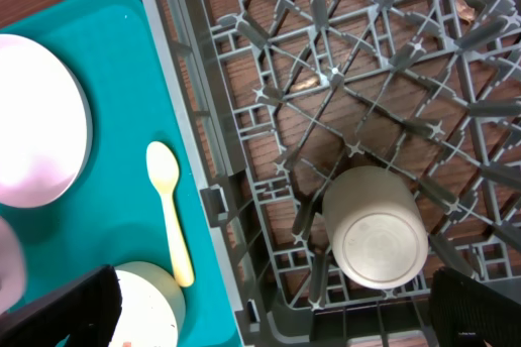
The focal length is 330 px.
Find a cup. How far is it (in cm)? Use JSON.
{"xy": [376, 231], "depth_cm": 19.5}
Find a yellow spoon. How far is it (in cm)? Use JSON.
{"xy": [163, 169], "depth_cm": 33.6}
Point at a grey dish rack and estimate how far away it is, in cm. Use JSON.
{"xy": [302, 316], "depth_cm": 31.5}
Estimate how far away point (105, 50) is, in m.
0.340
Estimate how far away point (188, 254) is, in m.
0.355
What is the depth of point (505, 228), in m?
0.267
